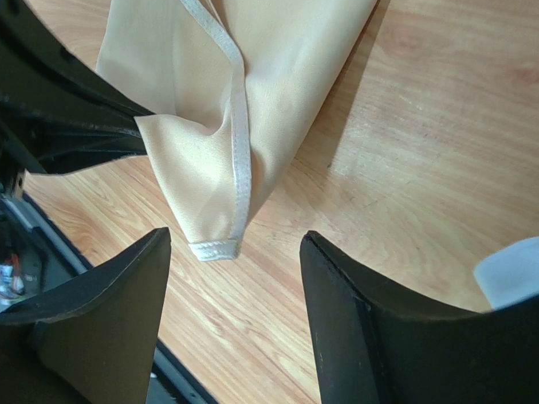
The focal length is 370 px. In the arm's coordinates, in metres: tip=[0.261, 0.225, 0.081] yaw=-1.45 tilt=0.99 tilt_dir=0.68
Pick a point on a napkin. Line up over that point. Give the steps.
Napkin: at (216, 240)
Spot straight below the gripper: (310, 218)
Error right in the image ≈ -0.016 m
Error up in the image ≈ -0.005 m
Image right, in the arm's axes = (cos(yaw), sin(yaw)) = (cos(-1.45), sin(-1.45)) = (0.121, -0.993)
Image up, in the arm's axes = (-sin(yaw), cos(yaw)) = (0.993, 0.121)
Move = error right × image right + error up × image up = -0.016 × (0.121, -0.993) + (-0.005) × (0.993, 0.121) = (-0.007, 0.015) m
Goal = tip + move = (0.261, 0.225) + (-0.007, 0.015) = (0.254, 0.240) m
Length of the move = √((-0.007)² + 0.015²) = 0.017 m
Lined up before the move (within 0.02 m)? 0.017 < 0.02, so yes
